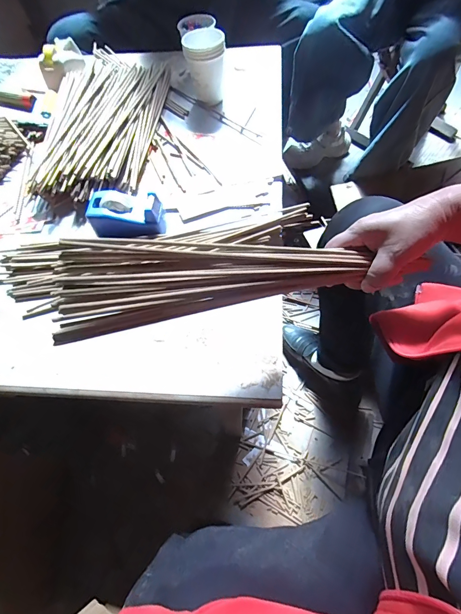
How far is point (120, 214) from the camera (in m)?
0.445
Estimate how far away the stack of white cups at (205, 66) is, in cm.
62.0
